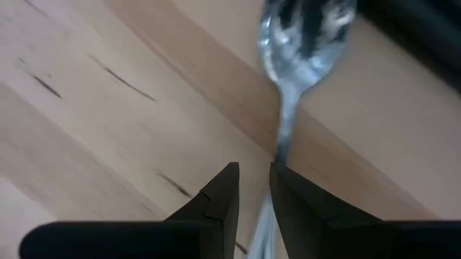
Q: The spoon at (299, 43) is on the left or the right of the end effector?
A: right
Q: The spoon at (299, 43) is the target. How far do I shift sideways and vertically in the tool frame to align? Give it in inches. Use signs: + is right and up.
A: [0.9, 2.2]
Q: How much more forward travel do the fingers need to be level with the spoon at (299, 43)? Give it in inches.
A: 0.9
